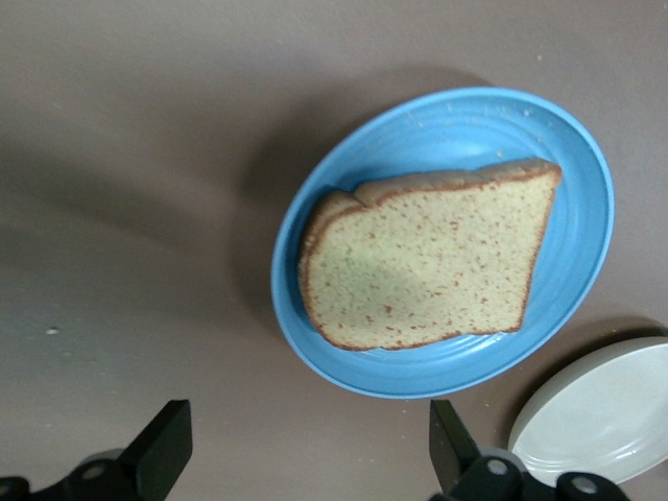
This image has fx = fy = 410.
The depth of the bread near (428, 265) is 9 inches.
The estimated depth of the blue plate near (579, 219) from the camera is 9 inches.
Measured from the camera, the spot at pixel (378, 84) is 8 inches away.
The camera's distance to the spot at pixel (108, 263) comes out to 9 inches.
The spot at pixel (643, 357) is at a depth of 14 inches.
